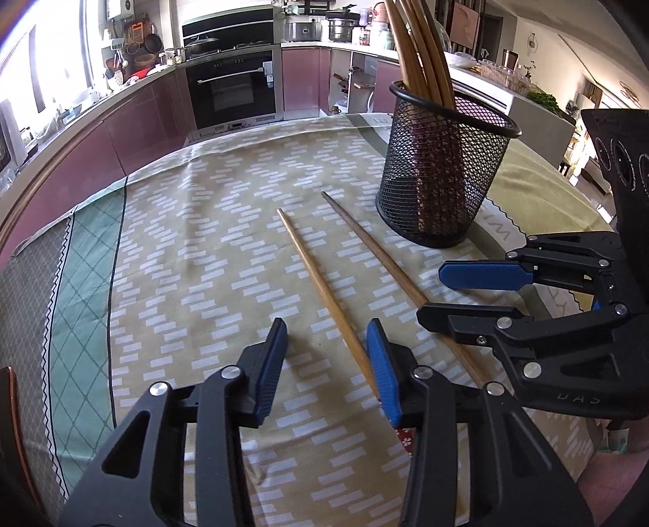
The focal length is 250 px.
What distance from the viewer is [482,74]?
637mm

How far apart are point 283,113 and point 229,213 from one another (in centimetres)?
227.9

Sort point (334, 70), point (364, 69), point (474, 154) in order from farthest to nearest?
point (334, 70), point (364, 69), point (474, 154)

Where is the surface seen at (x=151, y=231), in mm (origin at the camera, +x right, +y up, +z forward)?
(-142, 26, 167)

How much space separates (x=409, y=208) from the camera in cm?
15.7

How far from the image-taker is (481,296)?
0.460ft

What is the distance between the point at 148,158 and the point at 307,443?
1.426m

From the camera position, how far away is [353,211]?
18.4 cm

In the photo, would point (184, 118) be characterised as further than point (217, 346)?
Yes

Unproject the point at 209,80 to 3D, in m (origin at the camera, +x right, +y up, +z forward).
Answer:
(-0.959, 1.501, 1.482)

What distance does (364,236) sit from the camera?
0.167 meters

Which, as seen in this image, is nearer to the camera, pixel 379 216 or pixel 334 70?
pixel 379 216

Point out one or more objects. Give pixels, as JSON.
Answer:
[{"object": "mesh holder", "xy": [442, 170]}]

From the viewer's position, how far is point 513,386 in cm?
6.5

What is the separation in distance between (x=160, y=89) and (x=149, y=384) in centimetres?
184.6

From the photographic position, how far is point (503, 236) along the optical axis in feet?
0.575

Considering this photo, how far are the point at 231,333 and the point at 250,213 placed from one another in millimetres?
94

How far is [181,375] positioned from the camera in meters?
0.106
